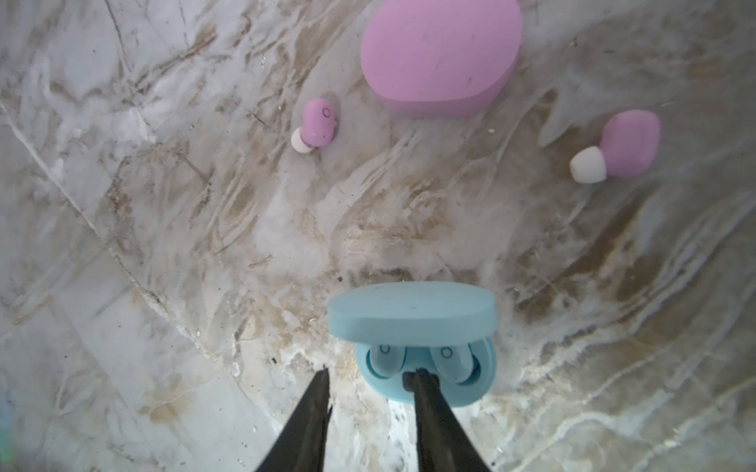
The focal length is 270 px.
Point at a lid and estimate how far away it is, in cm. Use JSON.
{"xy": [400, 313], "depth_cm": 7.9}
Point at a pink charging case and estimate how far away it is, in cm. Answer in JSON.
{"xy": [439, 50], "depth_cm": 9.6}
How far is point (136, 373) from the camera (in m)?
0.198
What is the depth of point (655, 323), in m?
0.100
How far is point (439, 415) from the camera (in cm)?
7.1
